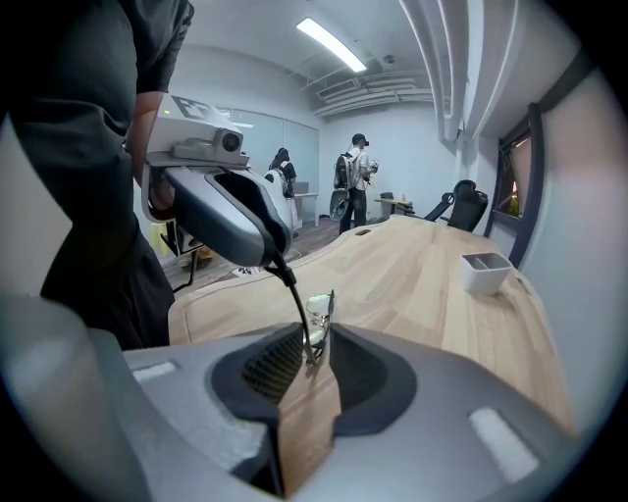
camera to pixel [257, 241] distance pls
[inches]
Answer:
2.9
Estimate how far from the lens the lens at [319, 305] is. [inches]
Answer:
10.1
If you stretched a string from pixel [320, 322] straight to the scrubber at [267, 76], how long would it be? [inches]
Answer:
not visible
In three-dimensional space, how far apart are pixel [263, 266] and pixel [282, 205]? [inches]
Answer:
2.0
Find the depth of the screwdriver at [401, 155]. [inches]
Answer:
not in frame
